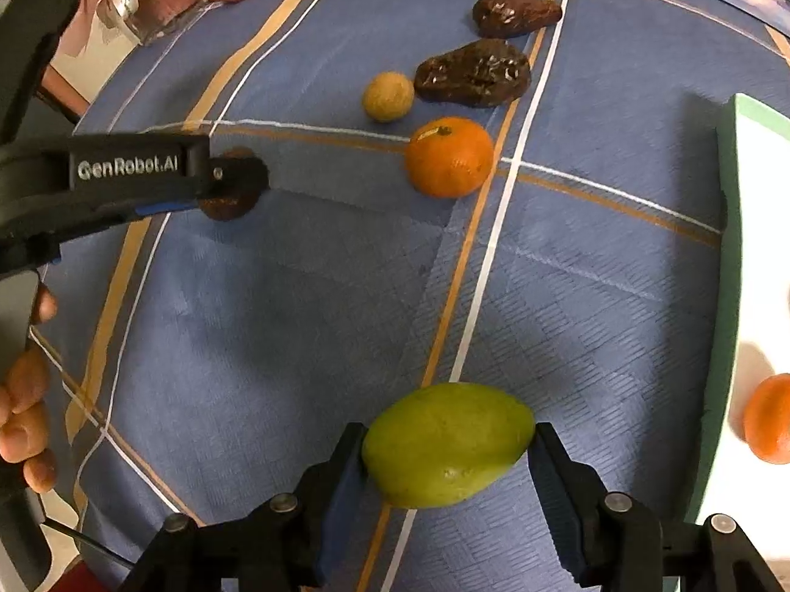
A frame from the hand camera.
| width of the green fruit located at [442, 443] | 47 millimeters |
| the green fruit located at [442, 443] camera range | 97 millimeters |
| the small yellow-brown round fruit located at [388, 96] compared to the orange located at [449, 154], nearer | the orange |
